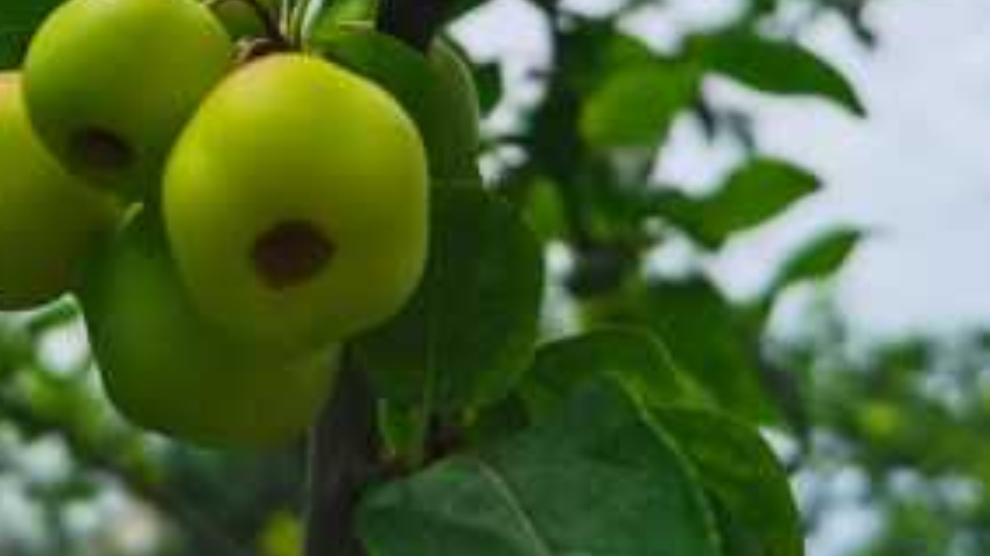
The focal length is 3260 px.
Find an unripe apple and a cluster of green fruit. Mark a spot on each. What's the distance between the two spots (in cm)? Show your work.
Unripe apple: pixel (299, 204), depth ≈ 30.2 cm
Cluster of green fruit: pixel (183, 197), depth ≈ 31.5 cm
Difference across the image ≈ 1.1 cm
Depth difference = 31.5 − 30.2 = 1.3 cm
Distance = √(difference across the image² + depth difference²) = √(1.1² + 1.3²) = 1.7 cm
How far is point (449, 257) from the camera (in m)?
0.34
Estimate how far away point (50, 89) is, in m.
0.33
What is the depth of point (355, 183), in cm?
31.1
